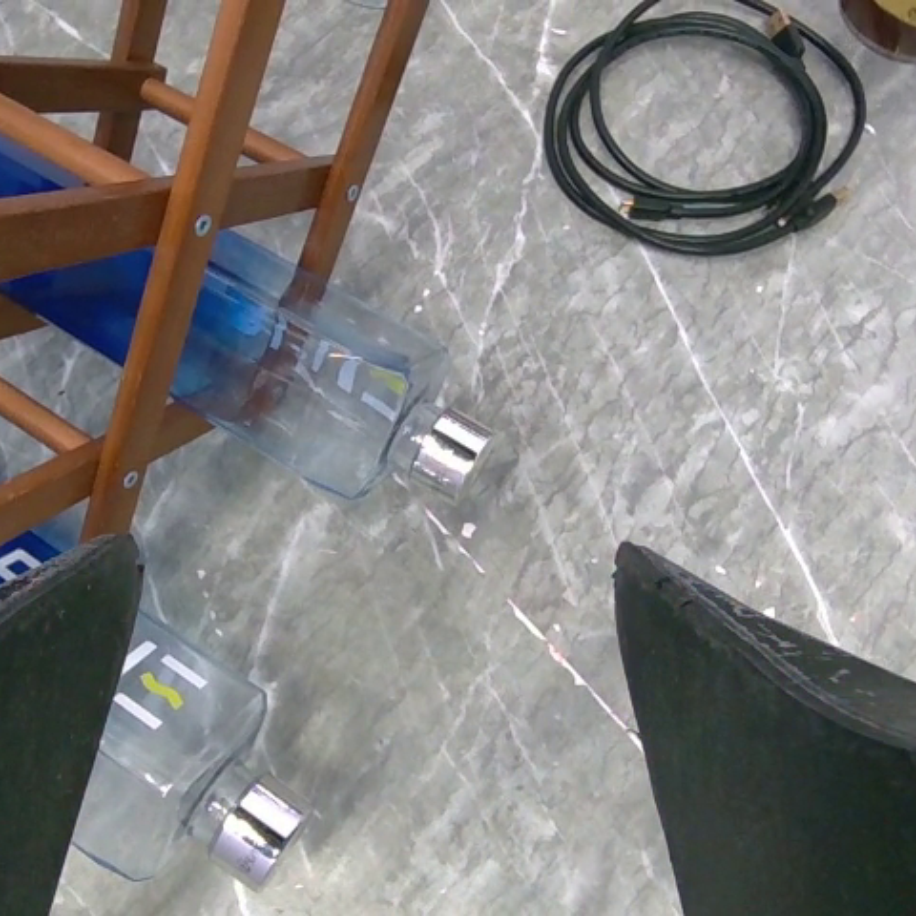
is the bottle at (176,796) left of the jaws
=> Yep.
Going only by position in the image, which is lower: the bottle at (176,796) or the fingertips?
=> The bottle at (176,796).
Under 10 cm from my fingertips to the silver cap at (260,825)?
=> Nope.
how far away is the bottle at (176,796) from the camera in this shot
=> 26.8 cm.
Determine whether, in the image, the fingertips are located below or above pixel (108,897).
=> Above.
